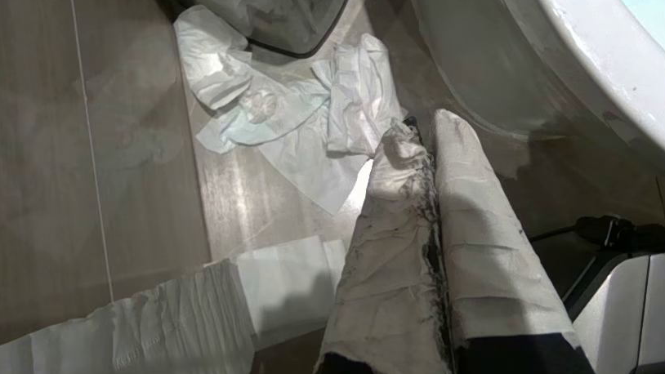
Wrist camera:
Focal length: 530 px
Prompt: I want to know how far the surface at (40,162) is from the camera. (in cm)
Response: 37.4 cm

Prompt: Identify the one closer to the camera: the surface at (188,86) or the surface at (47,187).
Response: The surface at (47,187)

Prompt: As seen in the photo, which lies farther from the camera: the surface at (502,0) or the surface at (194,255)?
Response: The surface at (194,255)

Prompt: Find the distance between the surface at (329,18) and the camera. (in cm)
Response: 67.9 cm

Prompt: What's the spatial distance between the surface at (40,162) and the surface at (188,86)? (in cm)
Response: 36.3 cm

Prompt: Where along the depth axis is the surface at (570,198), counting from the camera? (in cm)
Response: 69.7 cm

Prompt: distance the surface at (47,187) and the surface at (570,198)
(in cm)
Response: 61.0 cm

